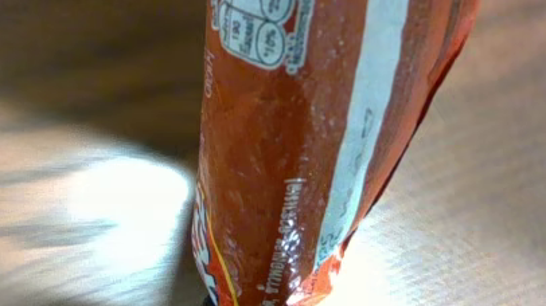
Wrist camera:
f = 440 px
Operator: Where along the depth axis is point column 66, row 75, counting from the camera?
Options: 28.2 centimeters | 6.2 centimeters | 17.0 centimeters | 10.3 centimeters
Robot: 10.3 centimeters
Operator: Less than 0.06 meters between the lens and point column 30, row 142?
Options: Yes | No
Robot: No
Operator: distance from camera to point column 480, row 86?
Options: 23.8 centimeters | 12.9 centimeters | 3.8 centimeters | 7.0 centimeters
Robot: 12.9 centimeters
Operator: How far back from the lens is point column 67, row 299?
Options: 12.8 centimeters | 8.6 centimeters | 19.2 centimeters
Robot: 12.8 centimeters
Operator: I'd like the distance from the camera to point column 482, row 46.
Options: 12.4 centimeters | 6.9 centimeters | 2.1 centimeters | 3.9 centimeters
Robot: 12.4 centimeters
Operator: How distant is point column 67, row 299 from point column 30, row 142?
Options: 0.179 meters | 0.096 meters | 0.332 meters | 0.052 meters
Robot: 0.052 meters
